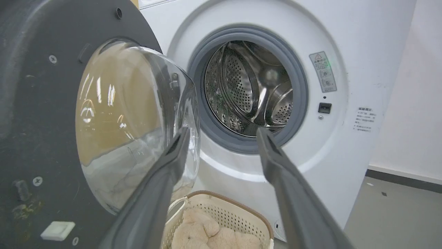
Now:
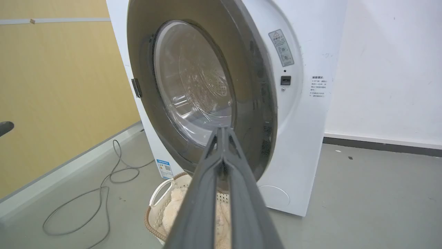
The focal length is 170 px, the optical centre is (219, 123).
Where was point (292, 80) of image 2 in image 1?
[333, 109]
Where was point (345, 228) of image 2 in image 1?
out of view
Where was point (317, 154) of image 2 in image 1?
[354, 194]
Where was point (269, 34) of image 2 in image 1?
[310, 55]
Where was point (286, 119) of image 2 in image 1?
[320, 150]
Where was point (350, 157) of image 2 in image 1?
[383, 193]
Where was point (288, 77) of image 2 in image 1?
[328, 105]
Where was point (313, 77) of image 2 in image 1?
[359, 108]
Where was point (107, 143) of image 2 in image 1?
[126, 147]
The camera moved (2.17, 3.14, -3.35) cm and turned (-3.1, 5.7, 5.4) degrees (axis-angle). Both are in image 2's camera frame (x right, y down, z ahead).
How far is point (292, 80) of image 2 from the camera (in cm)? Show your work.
In image 1: (333, 109)
Lens distortion: small
With the camera's turn undone = (333, 109) rotated by (3.1, -5.7, -5.4) degrees = (309, 91)
Parallax in x = 309 - 292 = 17 px
Pixels from centre = 309 - 219 = 90 px
Depth = (focal length · move right - pixels from centre · move ahead) / parallax = (170 · 2.17 - 90 · (-3.35)) / 17 = (368.9 - (-301.5)) / 17 = 670.4 / 17 = 39.4 cm
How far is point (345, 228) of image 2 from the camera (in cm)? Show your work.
In image 1: out of view, so can't triangulate
Depth by eye ≈ 54.0 cm
